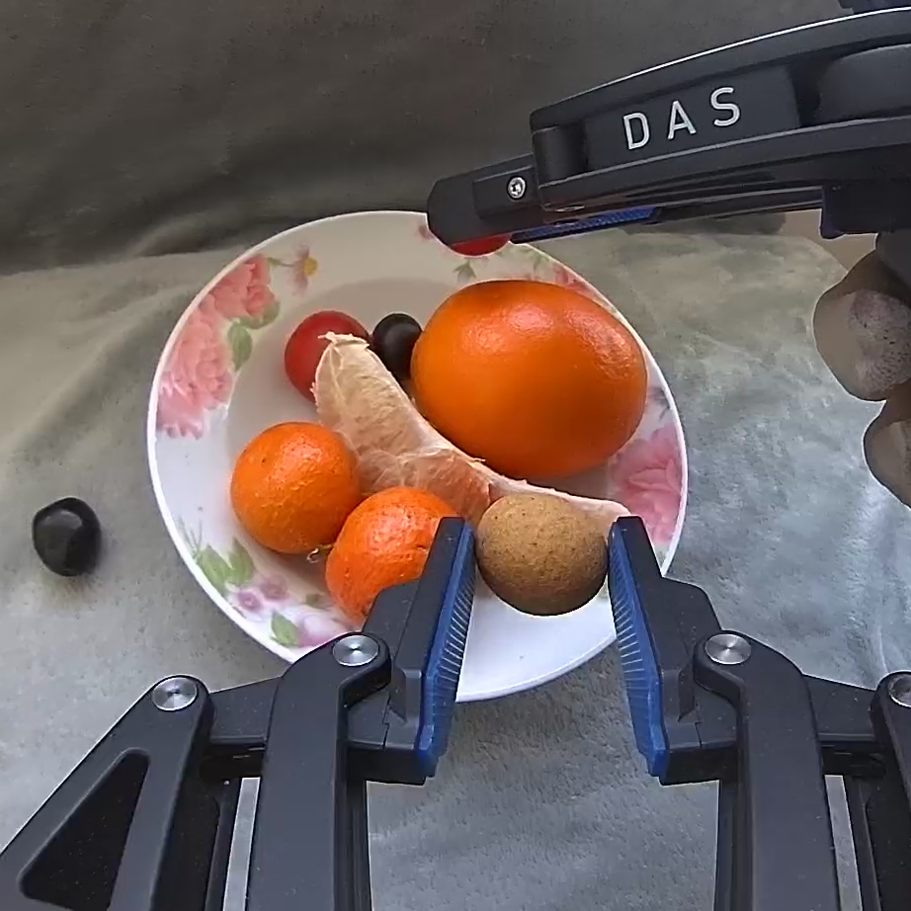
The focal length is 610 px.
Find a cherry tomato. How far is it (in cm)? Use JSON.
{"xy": [320, 338], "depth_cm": 19.2}
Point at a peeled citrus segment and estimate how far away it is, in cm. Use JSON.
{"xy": [395, 418], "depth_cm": 17.1}
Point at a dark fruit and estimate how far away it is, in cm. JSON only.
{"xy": [66, 536], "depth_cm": 13.7}
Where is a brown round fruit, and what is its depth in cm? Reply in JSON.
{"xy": [539, 554], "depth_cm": 11.1}
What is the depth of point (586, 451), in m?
0.18
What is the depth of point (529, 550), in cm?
11.1
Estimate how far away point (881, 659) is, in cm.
21.7
